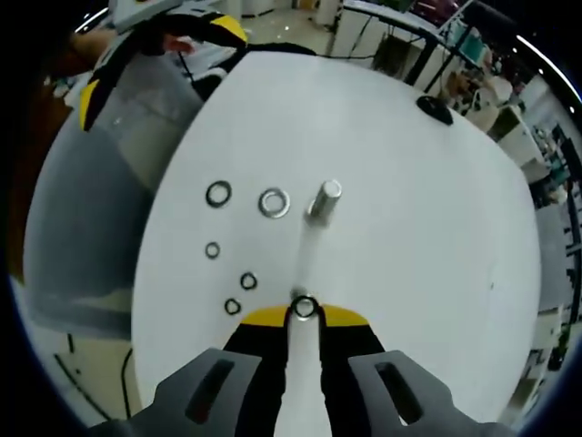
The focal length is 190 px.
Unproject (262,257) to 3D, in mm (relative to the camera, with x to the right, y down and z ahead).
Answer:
(-37, 37, 197)

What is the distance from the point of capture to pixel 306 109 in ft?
0.866

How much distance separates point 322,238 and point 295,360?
0.454 feet

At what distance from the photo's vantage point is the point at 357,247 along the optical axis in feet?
0.683

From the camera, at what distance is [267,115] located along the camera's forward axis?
0.254 metres

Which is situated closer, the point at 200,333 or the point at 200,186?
the point at 200,333

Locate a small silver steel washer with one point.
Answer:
(305,307)

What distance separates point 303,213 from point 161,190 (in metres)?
0.191

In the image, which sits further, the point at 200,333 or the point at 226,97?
the point at 226,97

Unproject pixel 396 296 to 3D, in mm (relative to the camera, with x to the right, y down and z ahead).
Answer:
(116, 88, 195)

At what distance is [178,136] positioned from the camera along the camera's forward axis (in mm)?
261

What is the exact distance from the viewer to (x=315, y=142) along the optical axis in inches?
9.63

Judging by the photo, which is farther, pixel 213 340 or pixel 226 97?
pixel 226 97

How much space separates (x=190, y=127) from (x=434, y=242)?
0.398m

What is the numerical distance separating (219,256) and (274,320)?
0.130m

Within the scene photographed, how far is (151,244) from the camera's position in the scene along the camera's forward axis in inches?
7.39

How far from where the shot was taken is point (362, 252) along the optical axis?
207 millimetres

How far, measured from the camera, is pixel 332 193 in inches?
6.01
